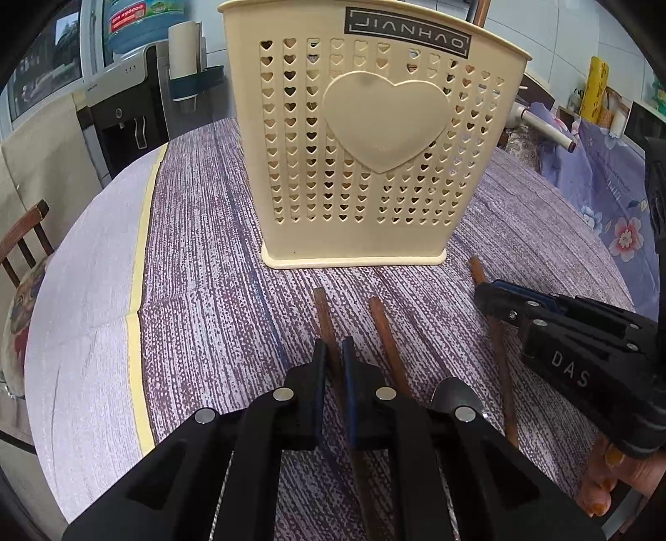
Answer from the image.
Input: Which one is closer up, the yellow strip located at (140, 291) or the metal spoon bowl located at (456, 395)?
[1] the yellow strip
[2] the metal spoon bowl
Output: 2
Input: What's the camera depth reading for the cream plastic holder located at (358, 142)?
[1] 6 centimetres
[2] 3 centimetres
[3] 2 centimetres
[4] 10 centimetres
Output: 4
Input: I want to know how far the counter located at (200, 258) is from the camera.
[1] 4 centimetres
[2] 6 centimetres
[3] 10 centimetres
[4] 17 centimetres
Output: 4
